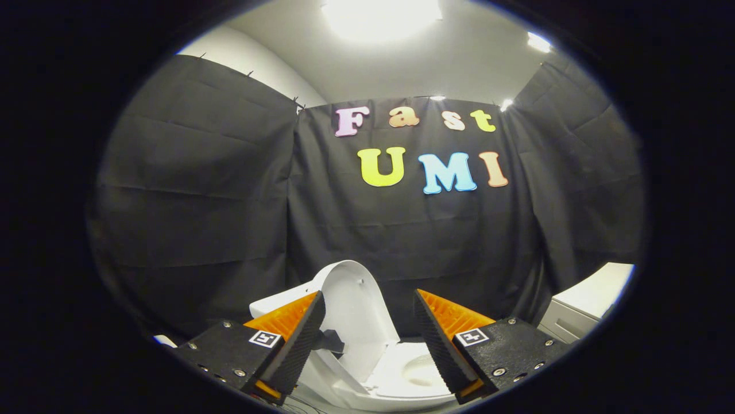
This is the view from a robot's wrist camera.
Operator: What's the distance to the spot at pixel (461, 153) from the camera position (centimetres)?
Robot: roughly 101.1cm
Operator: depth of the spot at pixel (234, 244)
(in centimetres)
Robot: roughly 67.5cm
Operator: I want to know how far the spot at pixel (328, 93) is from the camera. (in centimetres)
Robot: roughly 152.5cm
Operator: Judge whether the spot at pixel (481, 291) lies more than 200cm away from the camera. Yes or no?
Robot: no
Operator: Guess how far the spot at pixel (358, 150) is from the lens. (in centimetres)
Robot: roughly 106.5cm
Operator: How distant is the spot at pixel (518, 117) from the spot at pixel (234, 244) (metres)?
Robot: roughly 1.965m
